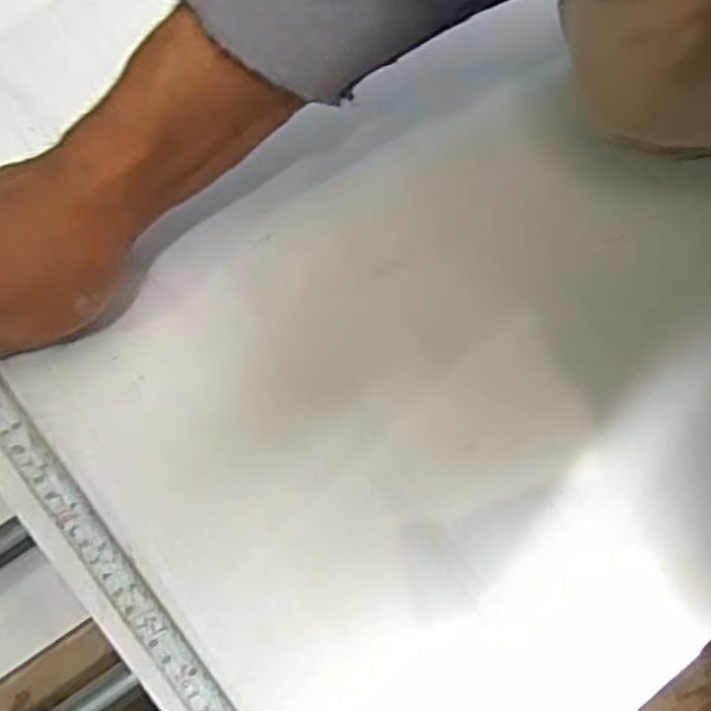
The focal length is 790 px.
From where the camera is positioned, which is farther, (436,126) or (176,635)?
(436,126)

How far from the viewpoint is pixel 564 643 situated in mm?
357

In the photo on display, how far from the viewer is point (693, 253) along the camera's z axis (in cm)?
41.2

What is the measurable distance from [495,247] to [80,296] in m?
0.206

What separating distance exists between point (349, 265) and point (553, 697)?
0.243m

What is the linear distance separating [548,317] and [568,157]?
9.3 cm

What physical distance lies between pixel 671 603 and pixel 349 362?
0.202 m

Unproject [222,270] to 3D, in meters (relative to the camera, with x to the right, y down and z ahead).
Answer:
(-0.068, -0.043, 0.434)

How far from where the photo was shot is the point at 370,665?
360mm

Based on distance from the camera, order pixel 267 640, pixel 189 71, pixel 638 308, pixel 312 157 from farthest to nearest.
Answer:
pixel 312 157, pixel 638 308, pixel 267 640, pixel 189 71

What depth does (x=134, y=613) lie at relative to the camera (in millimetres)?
381

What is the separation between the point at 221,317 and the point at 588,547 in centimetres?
22.2

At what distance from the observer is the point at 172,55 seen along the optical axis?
1.072 ft

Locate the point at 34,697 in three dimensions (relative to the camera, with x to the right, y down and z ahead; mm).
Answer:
(-183, 199, 461)

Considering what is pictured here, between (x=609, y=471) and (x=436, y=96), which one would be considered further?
(x=436, y=96)

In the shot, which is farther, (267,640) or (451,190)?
(451,190)

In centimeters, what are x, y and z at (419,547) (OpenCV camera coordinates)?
(3.2, 9.5, 37.8)

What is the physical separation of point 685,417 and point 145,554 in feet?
0.913

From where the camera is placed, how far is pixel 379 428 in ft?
1.312

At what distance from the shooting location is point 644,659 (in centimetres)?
35.0

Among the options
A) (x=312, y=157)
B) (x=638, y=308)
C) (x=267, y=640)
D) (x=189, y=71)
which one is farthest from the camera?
(x=312, y=157)

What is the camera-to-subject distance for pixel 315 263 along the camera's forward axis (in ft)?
1.419

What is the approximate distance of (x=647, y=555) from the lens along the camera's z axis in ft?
1.199
